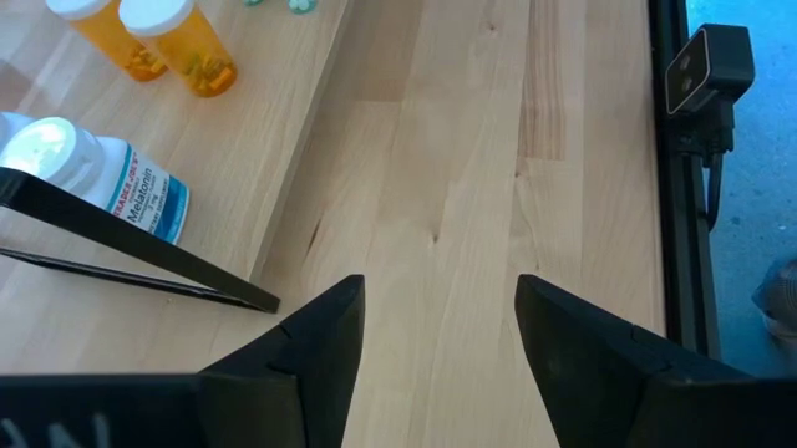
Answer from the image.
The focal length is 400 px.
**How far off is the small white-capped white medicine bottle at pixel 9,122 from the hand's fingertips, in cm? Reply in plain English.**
That's about 25.8 cm.

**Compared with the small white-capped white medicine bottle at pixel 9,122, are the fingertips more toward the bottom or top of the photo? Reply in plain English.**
The fingertips are closer to the bottom edge than the small white-capped white medicine bottle at pixel 9,122.

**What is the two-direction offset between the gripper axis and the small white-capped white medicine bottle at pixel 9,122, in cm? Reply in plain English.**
The gripper should go 22.3 cm left and 3.5 cm up.

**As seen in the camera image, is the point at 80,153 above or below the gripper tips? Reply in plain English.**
In the camera image, the point at 80,153 is above the gripper tips.

